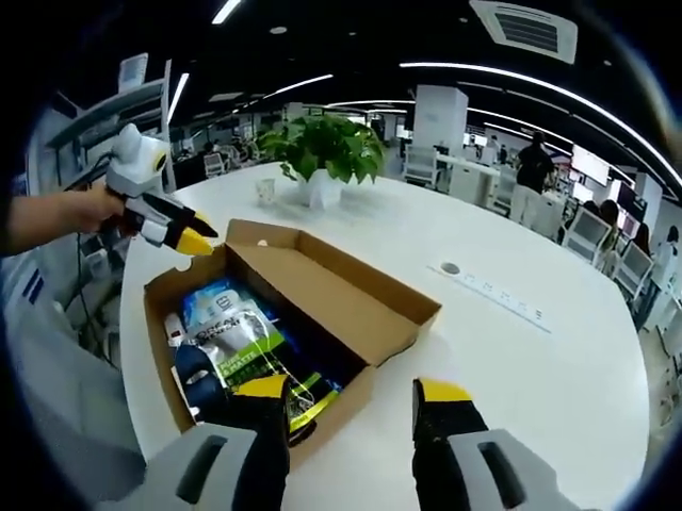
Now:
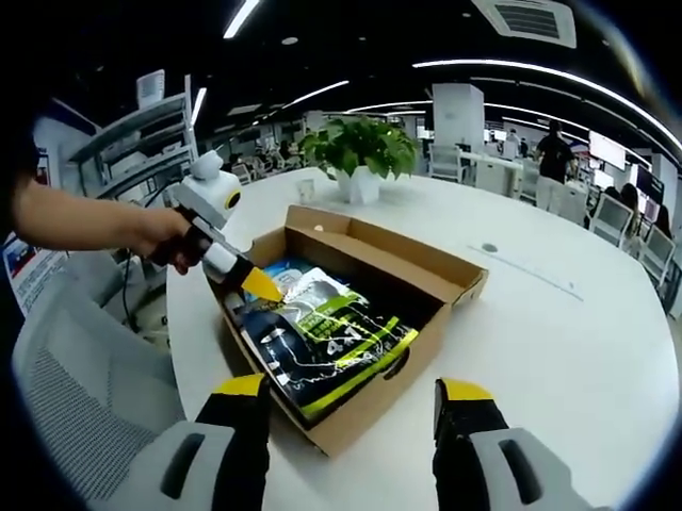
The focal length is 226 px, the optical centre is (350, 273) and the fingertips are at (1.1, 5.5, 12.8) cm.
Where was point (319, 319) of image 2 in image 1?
[240, 365]
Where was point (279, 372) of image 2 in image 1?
[200, 417]
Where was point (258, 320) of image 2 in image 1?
[186, 357]
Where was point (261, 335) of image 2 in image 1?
[187, 375]
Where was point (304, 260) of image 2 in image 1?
[242, 282]
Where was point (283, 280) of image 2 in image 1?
[220, 303]
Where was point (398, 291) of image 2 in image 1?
[324, 338]
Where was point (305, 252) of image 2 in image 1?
[244, 274]
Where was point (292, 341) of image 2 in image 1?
[213, 386]
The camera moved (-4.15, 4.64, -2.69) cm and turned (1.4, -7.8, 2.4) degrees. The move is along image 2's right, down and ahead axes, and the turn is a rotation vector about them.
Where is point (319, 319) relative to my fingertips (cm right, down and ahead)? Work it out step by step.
Match in image 1: (240, 365)
Lens distortion: too large to triangulate
Depth ≈ 21.0 cm
Right of the camera ≈ -3.0 cm
Down from the camera ≈ 4.4 cm
From the fingertips = (right, down, depth) - fingertips = (-3.0, 4.4, 21.0) - (1.1, 5.5, 12.8) = (-4.1, -1.1, 8.2) cm
Between the fingers? no
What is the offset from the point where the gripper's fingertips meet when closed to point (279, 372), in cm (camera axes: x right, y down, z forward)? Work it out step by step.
Match in image 1: (200, 417)
Lens distortion: too large to triangulate
Depth ≈ 16.3 cm
Right of the camera ≈ -5.7 cm
Down from the camera ≈ 7.9 cm
From the fingertips = (right, down, depth) - fingertips = (-5.7, 7.9, 16.3) - (1.1, 5.5, 12.8) = (-6.8, 2.4, 3.5) cm
Between the fingers? no
